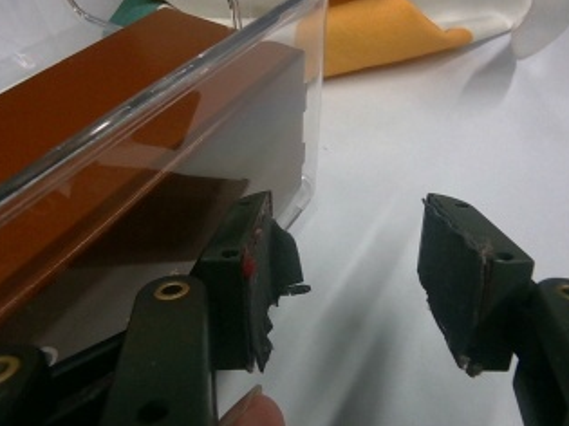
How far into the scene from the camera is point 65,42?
223 millimetres

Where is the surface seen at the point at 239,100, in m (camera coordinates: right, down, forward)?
(-0.010, -0.025, 0.089)

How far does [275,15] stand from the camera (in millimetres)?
75

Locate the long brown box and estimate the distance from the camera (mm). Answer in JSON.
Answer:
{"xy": [27, 132], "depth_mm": 82}

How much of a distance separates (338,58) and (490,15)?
0.108 metres

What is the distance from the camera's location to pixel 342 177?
0.155 meters

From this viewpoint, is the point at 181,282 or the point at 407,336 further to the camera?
the point at 407,336

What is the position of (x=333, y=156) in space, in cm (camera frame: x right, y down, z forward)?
(2.1, -2.4, 16.3)

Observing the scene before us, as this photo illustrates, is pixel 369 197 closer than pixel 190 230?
No

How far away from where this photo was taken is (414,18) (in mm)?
177

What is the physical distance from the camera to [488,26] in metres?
0.213

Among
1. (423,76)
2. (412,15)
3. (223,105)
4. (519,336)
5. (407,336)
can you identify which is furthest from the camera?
(423,76)

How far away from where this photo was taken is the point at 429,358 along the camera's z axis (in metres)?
0.111

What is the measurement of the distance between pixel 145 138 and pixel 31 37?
0.205m

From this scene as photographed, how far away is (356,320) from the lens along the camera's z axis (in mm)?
119

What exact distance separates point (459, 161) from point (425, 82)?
0.058 m

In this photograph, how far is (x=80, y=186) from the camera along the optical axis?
72 millimetres

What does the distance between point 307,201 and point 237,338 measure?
8.2cm

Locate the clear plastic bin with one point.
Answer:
[315,105]
